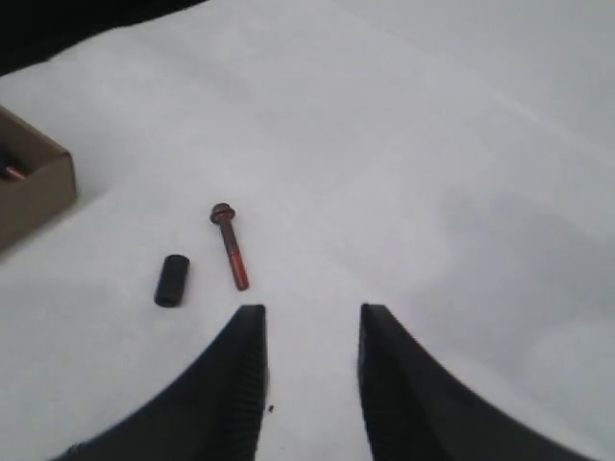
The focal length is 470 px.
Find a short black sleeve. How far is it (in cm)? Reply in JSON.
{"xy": [171, 280], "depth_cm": 31.2}
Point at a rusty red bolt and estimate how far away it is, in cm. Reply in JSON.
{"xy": [229, 246], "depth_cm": 33.8}
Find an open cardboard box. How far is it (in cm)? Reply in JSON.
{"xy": [34, 187], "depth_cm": 31.1}
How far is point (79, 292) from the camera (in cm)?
30.4
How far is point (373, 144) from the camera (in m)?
0.47
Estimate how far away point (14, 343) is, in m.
0.28
